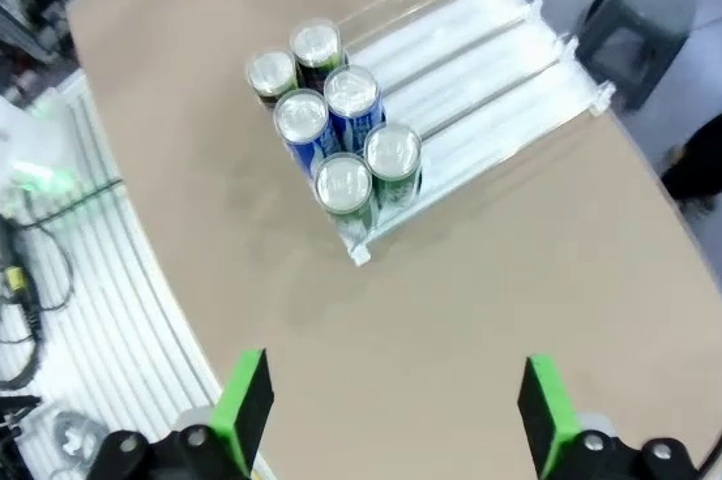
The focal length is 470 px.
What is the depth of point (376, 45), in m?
0.578
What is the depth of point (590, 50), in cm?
134.5
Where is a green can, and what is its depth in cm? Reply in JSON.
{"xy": [393, 145], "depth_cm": 41.4}
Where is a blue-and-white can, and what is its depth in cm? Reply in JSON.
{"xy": [300, 115], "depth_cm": 41.9}
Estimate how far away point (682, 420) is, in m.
0.485
